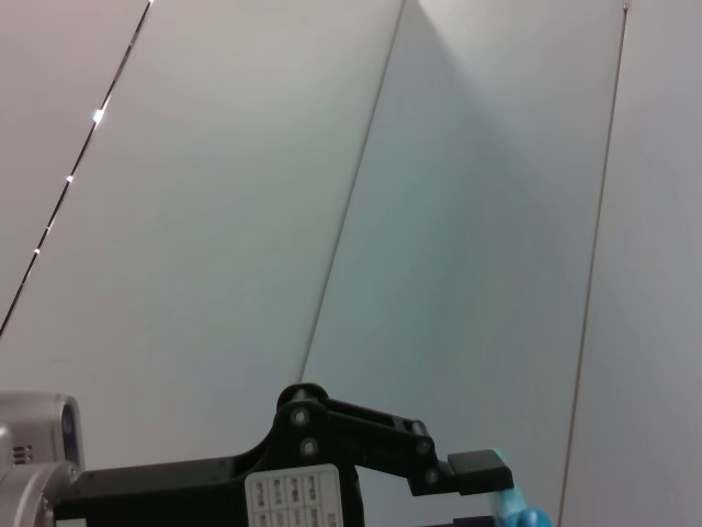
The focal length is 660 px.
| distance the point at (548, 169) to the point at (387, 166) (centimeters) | 28.1 |
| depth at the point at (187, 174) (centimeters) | 86.5 |
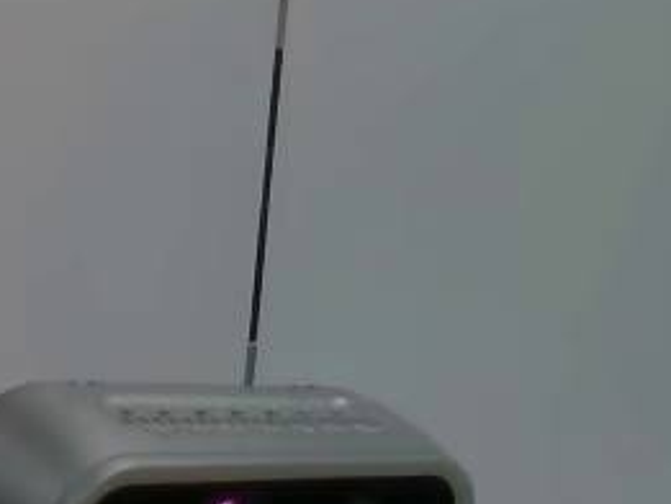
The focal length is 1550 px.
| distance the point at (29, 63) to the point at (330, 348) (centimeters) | 21.4 |
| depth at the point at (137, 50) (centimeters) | 83.2 |
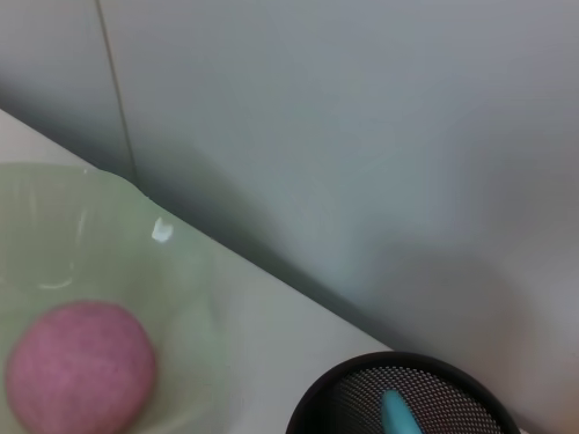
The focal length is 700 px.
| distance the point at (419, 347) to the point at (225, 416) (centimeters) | 11.2 |
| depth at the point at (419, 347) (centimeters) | 38.6 |
